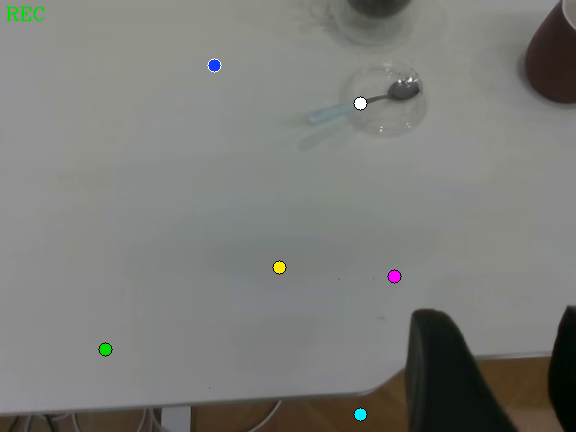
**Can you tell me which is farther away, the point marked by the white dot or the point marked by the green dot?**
the point marked by the white dot

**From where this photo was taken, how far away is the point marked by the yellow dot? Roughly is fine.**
49 centimeters

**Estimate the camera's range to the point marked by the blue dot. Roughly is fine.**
58 centimeters

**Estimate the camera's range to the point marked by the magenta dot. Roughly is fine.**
48 centimeters

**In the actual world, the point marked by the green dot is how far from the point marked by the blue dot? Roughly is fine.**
30 centimeters

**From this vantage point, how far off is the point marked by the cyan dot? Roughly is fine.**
101 centimeters

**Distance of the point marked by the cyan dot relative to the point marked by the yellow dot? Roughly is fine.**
63 centimeters

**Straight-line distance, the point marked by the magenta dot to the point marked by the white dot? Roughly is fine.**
18 centimeters

